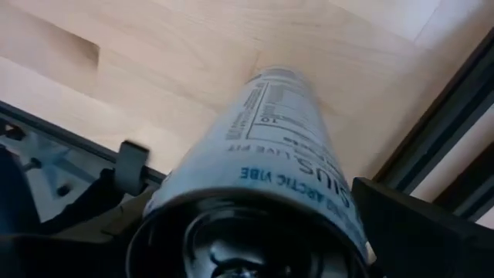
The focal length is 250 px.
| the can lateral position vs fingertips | 0.010 m to the left. |
